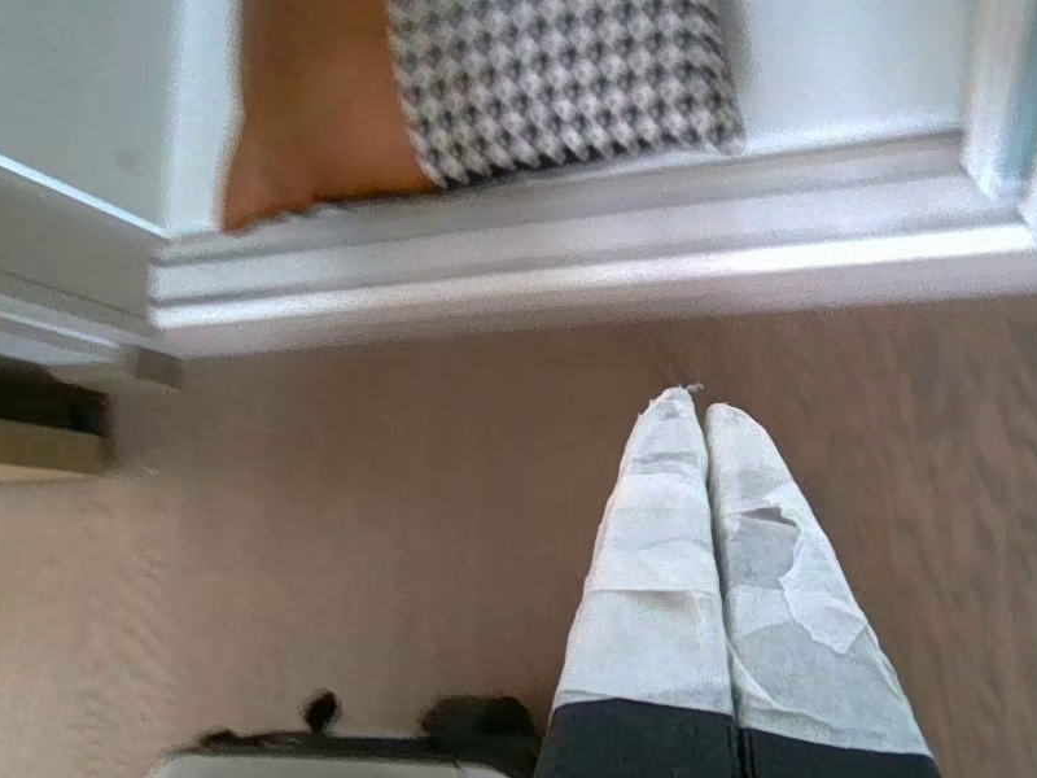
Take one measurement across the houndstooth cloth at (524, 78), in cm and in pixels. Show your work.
Actual size ≈ 23.7 cm
Endpoints: (401, 96), (721, 52)
Apparent size = sqrt((721 - 401)^2 + (96 - 52)^2) = 323 px
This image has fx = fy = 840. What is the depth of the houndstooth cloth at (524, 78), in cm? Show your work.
Distance from the camera = focal length * actual size / apparent size = 840 * 23.7 / 323 = 61.6 cm
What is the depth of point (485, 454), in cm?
78.6
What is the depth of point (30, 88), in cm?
70.6
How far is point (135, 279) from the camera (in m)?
0.821
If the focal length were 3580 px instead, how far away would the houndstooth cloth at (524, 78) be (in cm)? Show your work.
Distance from the camera = focal length * actual size / apparent size = 3580 * 23.7 / 323 = 262.7 cm
